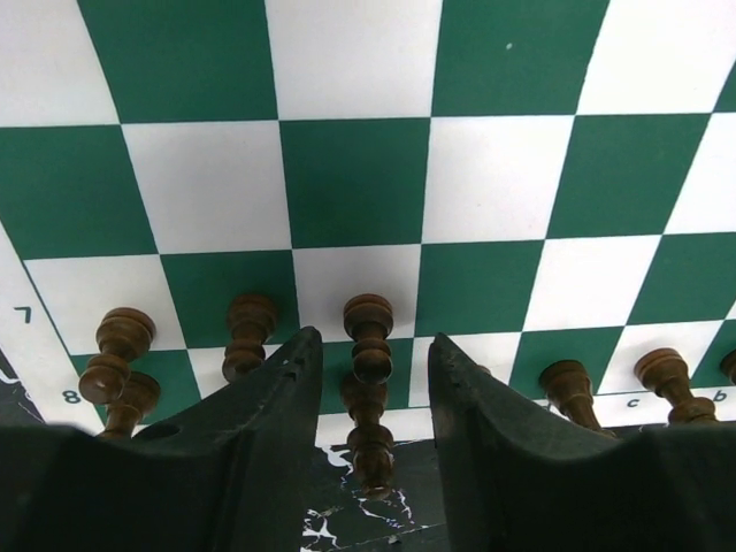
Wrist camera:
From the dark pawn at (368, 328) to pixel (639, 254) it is 8.7cm.
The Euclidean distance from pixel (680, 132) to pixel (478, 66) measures 5.8cm.
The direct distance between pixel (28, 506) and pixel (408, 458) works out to 19.2cm.
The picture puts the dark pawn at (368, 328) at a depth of 14.8cm.
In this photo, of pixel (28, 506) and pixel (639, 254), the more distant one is pixel (639, 254).
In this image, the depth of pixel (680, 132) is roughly 12.7cm.
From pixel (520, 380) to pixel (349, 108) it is 11.8cm.
